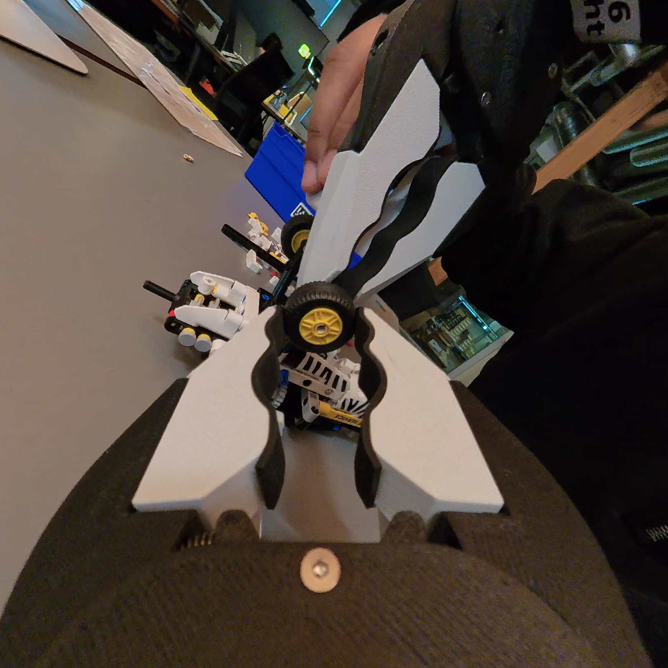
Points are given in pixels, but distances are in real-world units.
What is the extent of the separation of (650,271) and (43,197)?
44.7cm

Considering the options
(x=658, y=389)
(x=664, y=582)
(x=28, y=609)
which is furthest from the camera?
(x=658, y=389)

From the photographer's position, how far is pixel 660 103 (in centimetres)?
264.5

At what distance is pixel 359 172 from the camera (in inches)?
5.08

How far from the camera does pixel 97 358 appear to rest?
6.04 inches

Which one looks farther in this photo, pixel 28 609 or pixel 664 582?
pixel 664 582

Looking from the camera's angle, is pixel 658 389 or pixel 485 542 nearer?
pixel 485 542

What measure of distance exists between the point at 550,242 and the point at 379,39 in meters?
0.309

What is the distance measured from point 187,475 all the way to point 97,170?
0.958 ft

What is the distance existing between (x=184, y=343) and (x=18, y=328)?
0.064m

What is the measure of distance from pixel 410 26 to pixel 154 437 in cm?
15.2

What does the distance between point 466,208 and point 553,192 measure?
27.6 cm

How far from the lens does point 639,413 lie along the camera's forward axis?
25.0 cm

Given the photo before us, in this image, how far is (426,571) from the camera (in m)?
0.050

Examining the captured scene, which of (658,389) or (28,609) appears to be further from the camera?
(658,389)

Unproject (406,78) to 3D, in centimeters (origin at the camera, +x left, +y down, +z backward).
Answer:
(-2.6, -9.2, -12.5)

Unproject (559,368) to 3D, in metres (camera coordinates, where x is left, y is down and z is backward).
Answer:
(-0.202, 0.032, -0.309)

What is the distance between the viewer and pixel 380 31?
12.5cm

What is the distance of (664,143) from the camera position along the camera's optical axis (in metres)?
2.434

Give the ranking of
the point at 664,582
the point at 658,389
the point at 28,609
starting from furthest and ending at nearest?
the point at 658,389 > the point at 664,582 > the point at 28,609

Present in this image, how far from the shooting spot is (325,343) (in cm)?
14.0

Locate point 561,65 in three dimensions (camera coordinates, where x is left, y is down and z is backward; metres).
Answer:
(-0.101, -0.119, -0.156)

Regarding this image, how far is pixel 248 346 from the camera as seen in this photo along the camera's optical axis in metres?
0.105
